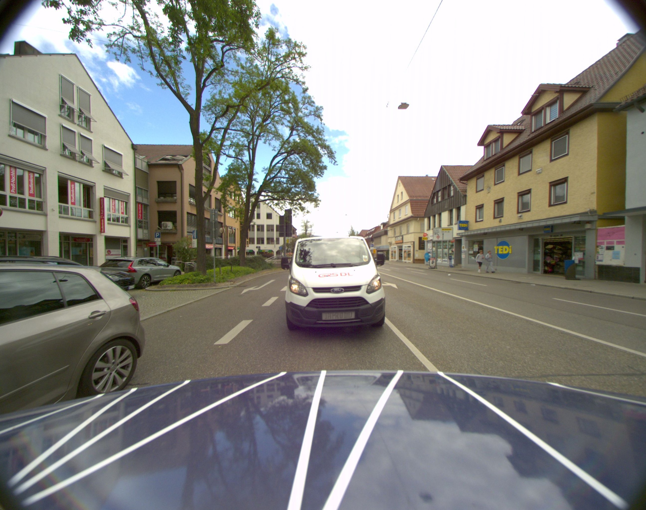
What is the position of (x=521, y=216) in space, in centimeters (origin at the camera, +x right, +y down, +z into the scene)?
(1373, -286, 1577)

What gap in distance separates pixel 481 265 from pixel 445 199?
1152cm

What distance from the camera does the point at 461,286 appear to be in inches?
421

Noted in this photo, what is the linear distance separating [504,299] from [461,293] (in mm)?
1421

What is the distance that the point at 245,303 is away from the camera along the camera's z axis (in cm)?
808

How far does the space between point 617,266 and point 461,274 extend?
24.1 ft

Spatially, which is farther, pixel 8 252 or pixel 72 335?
pixel 8 252

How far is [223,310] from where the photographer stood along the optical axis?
714 centimetres

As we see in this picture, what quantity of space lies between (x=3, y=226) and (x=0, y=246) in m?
4.01

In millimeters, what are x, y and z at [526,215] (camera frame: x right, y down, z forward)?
(13782, -2835, 15425)

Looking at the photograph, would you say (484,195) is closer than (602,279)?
No

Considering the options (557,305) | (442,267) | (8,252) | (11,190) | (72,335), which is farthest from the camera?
(442,267)

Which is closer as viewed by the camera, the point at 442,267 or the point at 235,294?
the point at 235,294

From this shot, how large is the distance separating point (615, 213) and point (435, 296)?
928cm

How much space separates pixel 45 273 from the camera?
8.30m

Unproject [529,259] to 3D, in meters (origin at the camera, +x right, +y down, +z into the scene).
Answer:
(13.81, 0.13, 15.25)

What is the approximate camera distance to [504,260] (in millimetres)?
17235

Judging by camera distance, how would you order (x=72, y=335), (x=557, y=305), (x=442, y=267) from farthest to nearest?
(x=442, y=267) → (x=557, y=305) → (x=72, y=335)

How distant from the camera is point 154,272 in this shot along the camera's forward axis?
493 inches

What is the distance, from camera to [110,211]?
19.1 metres

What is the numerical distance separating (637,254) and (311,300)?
602 inches

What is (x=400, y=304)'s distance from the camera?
23.1ft

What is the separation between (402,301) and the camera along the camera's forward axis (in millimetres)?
7461
